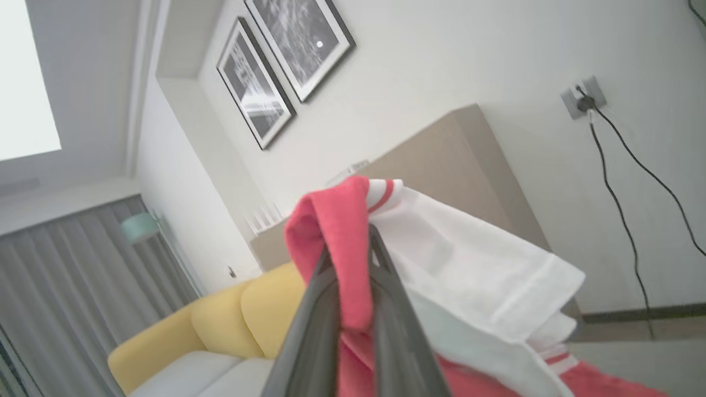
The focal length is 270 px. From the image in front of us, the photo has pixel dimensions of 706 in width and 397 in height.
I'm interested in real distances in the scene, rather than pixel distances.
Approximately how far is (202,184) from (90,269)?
1.857m

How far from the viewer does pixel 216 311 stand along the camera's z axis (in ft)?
6.399

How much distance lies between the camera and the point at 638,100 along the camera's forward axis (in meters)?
0.682

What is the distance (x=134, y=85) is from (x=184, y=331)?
6.490 ft

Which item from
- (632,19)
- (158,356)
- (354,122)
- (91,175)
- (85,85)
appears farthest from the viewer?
(91,175)

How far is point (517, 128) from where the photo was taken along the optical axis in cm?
87.7

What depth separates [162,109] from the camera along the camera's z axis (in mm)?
2082

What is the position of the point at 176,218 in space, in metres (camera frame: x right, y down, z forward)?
(-1.800, 0.089, 2.731)

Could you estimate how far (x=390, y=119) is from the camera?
120.9 centimetres

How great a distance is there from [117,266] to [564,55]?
386.7cm

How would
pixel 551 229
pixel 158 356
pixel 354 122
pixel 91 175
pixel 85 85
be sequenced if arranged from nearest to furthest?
pixel 551 229, pixel 354 122, pixel 85 85, pixel 158 356, pixel 91 175

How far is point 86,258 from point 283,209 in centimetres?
240.2

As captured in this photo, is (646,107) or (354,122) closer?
(646,107)

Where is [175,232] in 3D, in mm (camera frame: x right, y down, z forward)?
(-1970, 256, 2958)

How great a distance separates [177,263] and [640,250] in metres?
3.822

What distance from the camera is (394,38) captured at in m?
1.054

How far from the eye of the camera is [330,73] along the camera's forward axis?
50.67 inches

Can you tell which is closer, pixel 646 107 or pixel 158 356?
pixel 646 107

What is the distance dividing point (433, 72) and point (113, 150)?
2977mm

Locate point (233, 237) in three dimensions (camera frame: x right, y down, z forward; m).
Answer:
(-0.871, 0.204, 1.959)

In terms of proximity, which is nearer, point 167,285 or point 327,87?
point 327,87

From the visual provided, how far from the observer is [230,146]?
1.990 meters

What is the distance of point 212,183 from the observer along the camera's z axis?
6.099 feet
